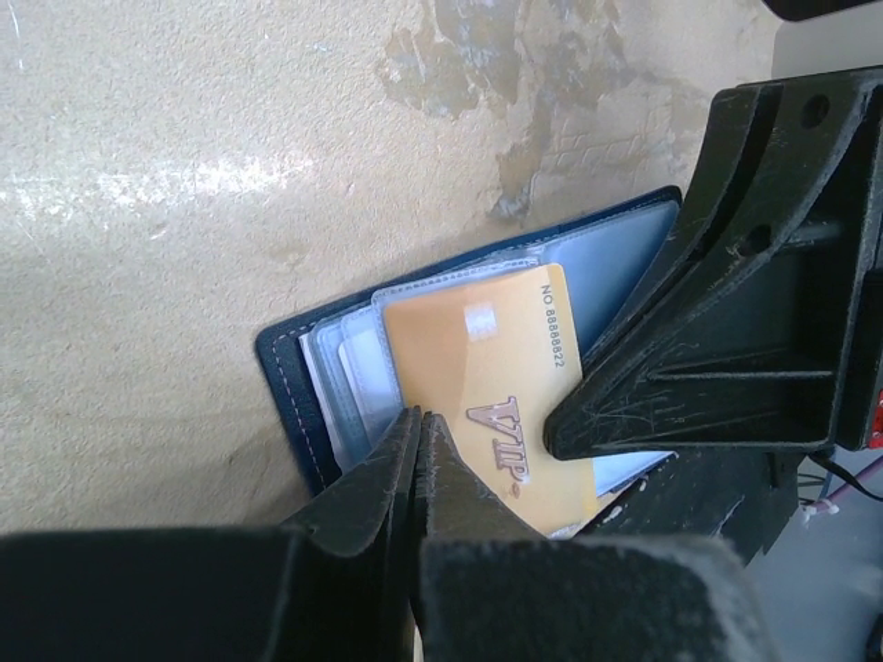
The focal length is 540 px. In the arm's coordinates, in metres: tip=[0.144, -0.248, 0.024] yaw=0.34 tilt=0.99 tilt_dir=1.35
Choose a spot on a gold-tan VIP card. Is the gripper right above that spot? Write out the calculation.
Gold-tan VIP card: pixel (486, 352)
Where the gripper would land: (391, 415)
Offset right in the picture ≈ 0.020 m
Offset up in the picture ≈ 0.020 m
Picture right, in the arm's axes = (cos(yaw), sin(yaw)) = (cos(0.34), sin(0.34)) = (0.943, 0.333)
Picture up, in the arm's axes = (-sin(yaw), cos(yaw)) = (-0.333, 0.943)
Move = offset right * picture right + offset up * picture up = 0.020 * (0.943, 0.333) + 0.020 * (-0.333, 0.943) = (0.012, 0.026) m
Target = tip + move = (0.144, -0.248) + (0.012, 0.026) = (0.156, -0.222) m
Distance to move = sqrt(0.012^2 + 0.026^2) = 0.029 m
Lined up (within 0.02 m)? 0.029 >= 0.02, so no
